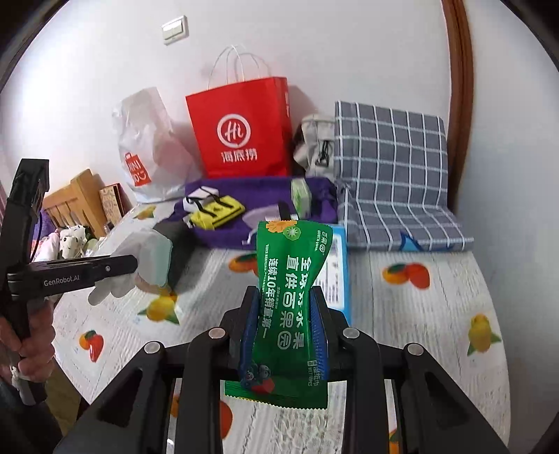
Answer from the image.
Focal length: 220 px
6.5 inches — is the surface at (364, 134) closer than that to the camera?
Nope
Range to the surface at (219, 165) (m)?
0.523 metres from the camera.
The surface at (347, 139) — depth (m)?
About 0.378 metres.
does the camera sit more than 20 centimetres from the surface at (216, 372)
Nope
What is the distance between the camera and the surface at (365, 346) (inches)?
The surface at (365, 346) sits about 2.7 inches away.
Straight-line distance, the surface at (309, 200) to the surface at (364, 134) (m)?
0.179 metres
